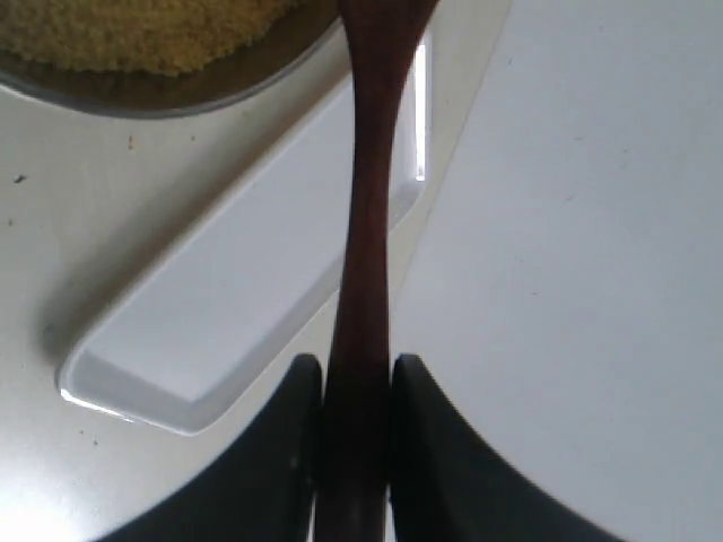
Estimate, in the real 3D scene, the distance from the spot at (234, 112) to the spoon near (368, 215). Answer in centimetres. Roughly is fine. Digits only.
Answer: 16
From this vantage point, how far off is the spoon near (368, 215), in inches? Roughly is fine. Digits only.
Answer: 4
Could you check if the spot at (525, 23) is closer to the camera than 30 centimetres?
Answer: no
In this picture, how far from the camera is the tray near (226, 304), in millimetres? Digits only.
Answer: 333
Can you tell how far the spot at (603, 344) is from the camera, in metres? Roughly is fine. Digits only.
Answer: 0.48
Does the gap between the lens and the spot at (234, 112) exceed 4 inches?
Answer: yes
